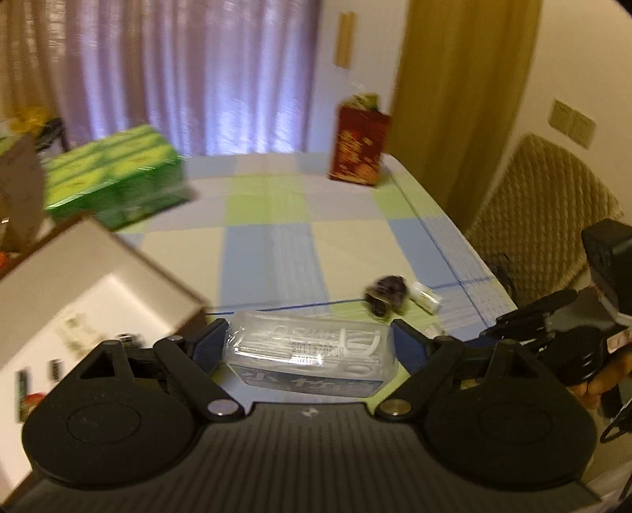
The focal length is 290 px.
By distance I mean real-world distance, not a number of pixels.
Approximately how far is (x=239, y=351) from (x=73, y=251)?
1.109ft

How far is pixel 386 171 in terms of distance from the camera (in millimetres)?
697

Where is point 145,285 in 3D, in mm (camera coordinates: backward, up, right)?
(-295, -39, -187)

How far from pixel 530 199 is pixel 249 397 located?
0.927m

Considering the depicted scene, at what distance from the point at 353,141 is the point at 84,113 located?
1.459 meters

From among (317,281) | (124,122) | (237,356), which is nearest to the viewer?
(237,356)

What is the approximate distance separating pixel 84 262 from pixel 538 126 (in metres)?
1.185

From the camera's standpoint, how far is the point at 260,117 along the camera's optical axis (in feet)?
4.723

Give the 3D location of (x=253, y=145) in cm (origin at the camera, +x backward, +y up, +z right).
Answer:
(-154.7, 58.2, -31.6)

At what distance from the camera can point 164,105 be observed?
4.046 ft

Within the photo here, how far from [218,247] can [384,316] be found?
0.265 metres

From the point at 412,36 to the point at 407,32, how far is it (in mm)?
16

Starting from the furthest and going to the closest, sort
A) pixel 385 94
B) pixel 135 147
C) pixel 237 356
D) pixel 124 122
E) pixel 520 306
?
pixel 124 122, pixel 520 306, pixel 385 94, pixel 135 147, pixel 237 356

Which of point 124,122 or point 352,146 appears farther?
point 124,122

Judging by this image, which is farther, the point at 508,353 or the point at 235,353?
the point at 235,353

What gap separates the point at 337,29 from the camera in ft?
2.906

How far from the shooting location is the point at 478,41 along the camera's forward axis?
1.884 ft

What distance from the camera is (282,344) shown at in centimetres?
12.6

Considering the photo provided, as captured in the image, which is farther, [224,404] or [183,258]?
[183,258]

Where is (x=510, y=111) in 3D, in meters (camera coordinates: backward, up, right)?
(-0.750, 0.473, 0.678)

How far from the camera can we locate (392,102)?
0.681 m

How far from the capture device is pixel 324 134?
136.3cm

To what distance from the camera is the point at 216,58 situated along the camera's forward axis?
1176mm
